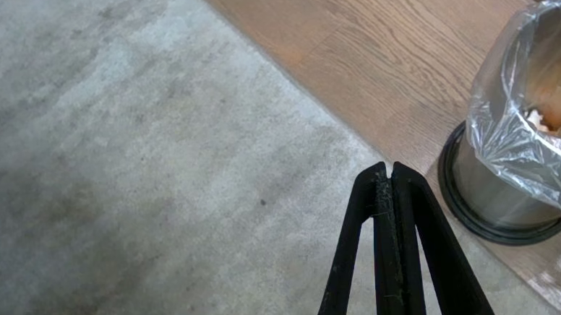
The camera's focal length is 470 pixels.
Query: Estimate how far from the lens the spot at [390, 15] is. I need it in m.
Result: 0.897m
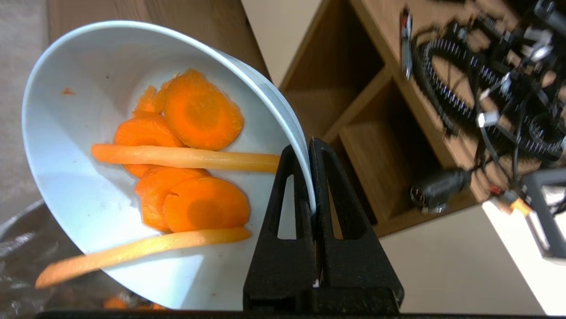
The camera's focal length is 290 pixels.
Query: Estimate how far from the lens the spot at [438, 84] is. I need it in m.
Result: 0.322m
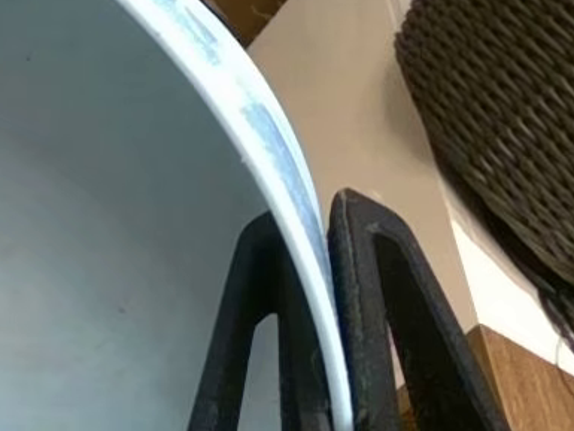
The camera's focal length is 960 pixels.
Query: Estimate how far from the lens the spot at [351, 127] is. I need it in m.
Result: 0.787m
